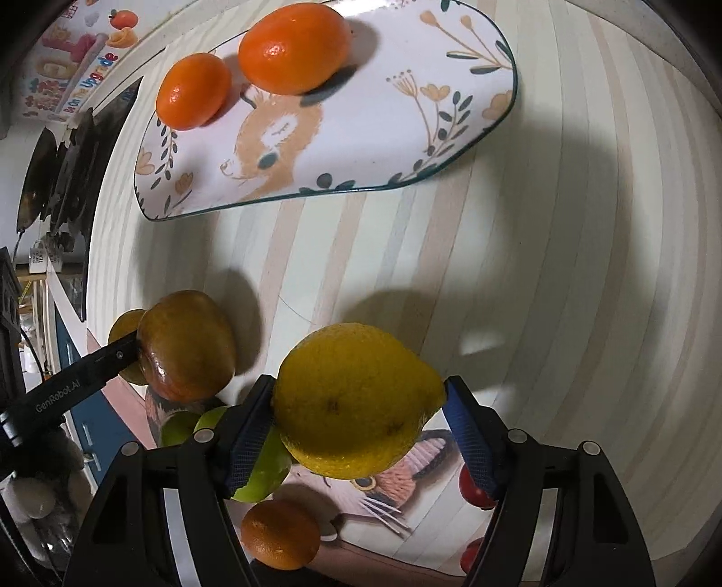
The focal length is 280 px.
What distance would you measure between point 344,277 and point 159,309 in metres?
0.102

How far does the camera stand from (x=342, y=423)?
0.080m

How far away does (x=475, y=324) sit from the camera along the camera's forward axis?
0.396 ft

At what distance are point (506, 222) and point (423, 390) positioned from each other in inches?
3.32

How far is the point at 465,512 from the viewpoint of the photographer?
127 millimetres

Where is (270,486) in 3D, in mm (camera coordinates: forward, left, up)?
(125, 49, -98)

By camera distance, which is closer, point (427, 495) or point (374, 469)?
point (374, 469)

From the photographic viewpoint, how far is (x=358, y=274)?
0.136m

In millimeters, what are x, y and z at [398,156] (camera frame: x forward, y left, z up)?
(112, -18, 68)

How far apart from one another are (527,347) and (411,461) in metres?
0.086

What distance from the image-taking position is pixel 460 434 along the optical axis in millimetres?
90

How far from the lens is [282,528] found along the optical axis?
128 millimetres

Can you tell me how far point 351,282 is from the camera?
0.452 feet

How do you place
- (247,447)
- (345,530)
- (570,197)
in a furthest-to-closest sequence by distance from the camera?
1. (345,530)
2. (570,197)
3. (247,447)

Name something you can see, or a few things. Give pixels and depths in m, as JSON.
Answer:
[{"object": "lemon", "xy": [357, 400], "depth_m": 0.081}]

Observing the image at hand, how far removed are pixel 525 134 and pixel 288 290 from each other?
153 mm

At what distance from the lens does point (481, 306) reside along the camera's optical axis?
0.119 metres

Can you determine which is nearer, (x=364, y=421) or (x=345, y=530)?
(x=364, y=421)
